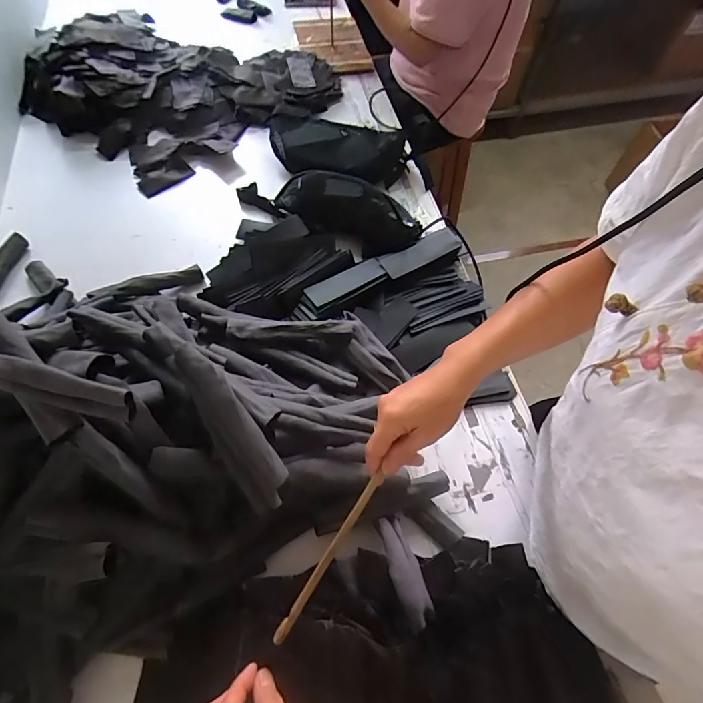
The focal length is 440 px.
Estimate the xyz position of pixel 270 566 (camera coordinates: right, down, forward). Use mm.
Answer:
(-104, 277, 566)

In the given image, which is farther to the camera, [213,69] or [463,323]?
[213,69]

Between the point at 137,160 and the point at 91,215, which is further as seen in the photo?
the point at 137,160

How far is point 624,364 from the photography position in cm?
27.6

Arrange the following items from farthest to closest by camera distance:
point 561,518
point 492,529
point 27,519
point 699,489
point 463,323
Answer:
point 463,323 > point 492,529 > point 27,519 > point 561,518 > point 699,489

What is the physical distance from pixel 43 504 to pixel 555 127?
2.61m

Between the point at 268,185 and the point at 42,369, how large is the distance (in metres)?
0.66

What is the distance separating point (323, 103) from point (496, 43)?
42.4 centimetres

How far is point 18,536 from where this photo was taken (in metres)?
0.43

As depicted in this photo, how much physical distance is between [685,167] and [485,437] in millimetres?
472

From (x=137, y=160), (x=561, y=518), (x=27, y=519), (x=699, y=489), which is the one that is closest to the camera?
(x=699, y=489)

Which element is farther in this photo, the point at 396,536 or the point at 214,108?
the point at 214,108

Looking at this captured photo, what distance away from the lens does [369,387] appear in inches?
26.44

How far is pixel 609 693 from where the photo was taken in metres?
0.49

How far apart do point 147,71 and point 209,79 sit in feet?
0.51

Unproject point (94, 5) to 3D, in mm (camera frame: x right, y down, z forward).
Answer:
(-979, -1317, 1673)

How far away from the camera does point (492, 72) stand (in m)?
1.10

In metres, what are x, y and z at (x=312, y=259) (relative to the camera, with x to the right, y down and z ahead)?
(-0.068, -0.161, 0.766)

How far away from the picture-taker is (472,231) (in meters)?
2.17

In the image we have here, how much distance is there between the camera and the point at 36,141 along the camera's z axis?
3.214 ft

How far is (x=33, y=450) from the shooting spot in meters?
0.53

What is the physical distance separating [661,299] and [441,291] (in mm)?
521

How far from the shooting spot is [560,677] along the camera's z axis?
0.48 metres
